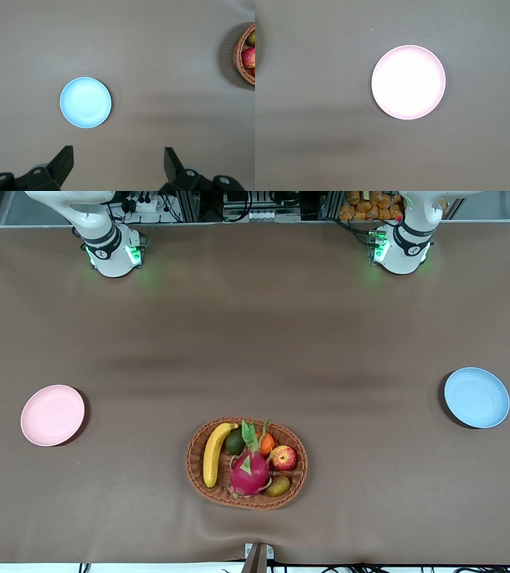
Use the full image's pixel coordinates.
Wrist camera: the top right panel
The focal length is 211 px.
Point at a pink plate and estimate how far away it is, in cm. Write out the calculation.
Pixel: (408, 82)
Endpoints: (371, 82), (445, 82)
Span in pixels = 445 - 371 = 74 px
Physical span ≈ 19.8 cm
Distance from the camera = focal length * physical span / span in pixels = 211 * 19.8 / 74 = 56.5 cm
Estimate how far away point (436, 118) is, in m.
0.603
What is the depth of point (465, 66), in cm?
56.9
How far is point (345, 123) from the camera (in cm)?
62.0
